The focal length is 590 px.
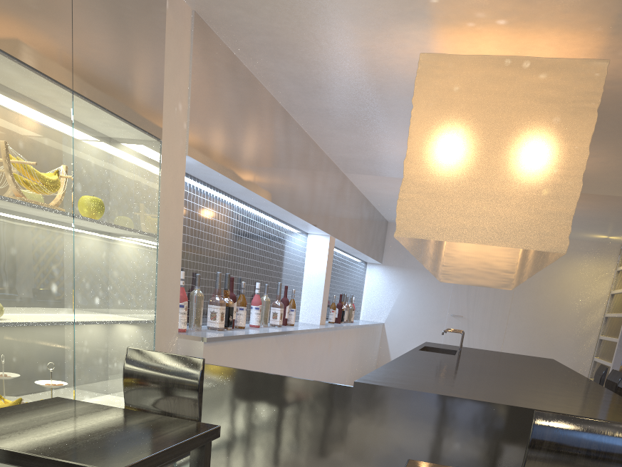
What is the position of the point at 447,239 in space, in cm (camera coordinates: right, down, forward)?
(35, 2, 164)

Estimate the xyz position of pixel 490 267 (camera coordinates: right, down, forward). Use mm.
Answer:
(1102, 194, 3816)

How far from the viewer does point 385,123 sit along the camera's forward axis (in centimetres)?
259

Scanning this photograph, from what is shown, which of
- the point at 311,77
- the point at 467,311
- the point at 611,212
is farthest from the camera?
the point at 467,311

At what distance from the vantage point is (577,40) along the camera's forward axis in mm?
1699

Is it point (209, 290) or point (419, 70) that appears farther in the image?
point (209, 290)

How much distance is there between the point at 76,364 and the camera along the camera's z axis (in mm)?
1293

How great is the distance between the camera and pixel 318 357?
3.11 metres

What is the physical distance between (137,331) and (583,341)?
4250mm

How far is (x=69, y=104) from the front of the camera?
1.32m

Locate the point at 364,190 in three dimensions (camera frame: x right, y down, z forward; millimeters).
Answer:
(332, -236, 4046)

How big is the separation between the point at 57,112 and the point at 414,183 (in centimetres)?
84

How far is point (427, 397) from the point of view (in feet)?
4.89

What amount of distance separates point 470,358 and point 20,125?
7.38 feet

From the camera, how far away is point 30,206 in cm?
120

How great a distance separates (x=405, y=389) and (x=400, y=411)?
2.3 inches

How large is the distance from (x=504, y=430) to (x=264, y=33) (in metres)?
1.24

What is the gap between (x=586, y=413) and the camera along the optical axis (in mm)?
1439

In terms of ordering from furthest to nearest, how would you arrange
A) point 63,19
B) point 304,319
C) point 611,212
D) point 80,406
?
point 611,212, point 304,319, point 63,19, point 80,406

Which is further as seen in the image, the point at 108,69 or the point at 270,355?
the point at 270,355

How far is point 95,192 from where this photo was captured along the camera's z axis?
4.56ft

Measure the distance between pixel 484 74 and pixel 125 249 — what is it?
0.95 metres

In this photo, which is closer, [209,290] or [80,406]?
[80,406]
